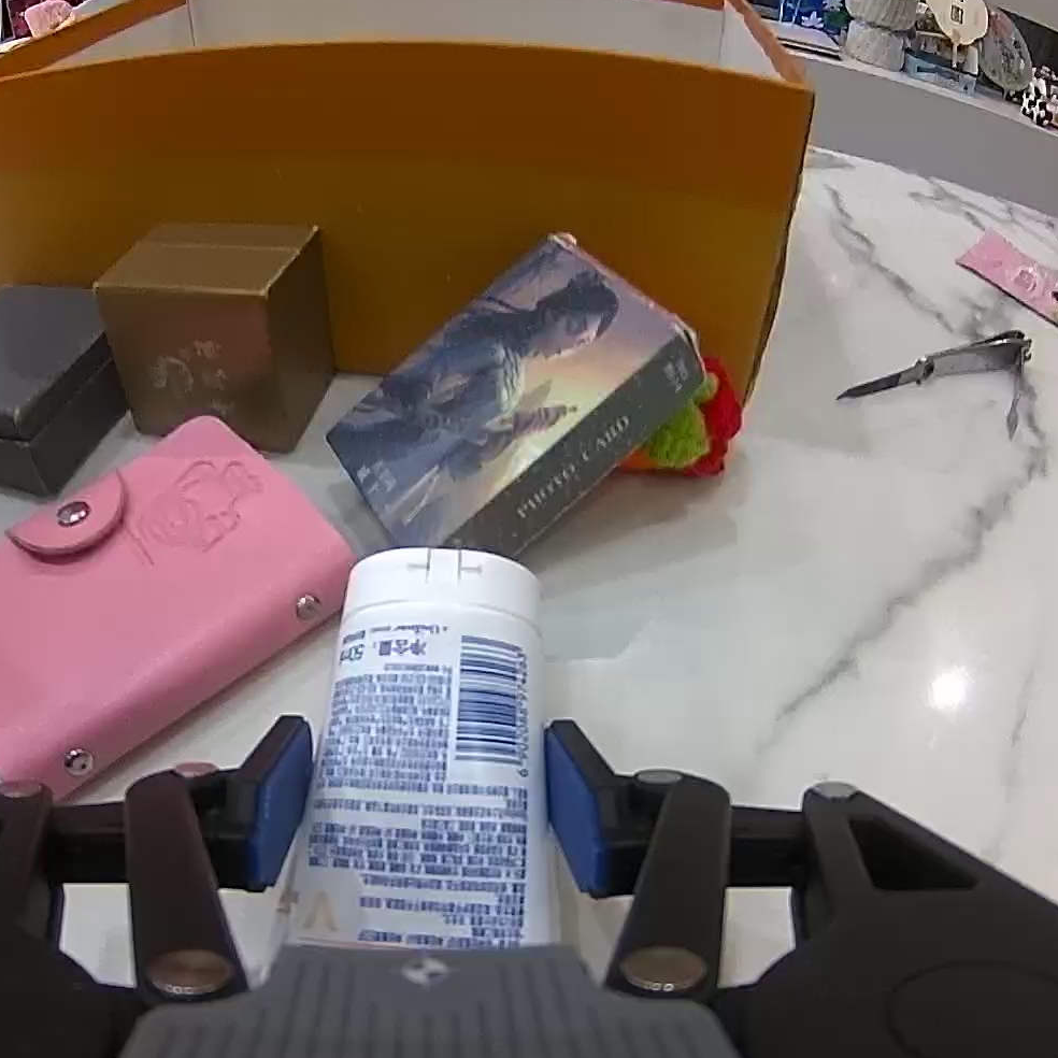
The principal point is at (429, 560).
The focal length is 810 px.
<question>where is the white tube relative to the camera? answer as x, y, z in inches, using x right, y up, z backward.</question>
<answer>(0.0, -1.1, -5.1)</answer>
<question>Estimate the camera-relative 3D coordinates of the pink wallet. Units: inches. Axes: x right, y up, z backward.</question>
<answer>(-2.7, -0.5, -7.2)</answer>
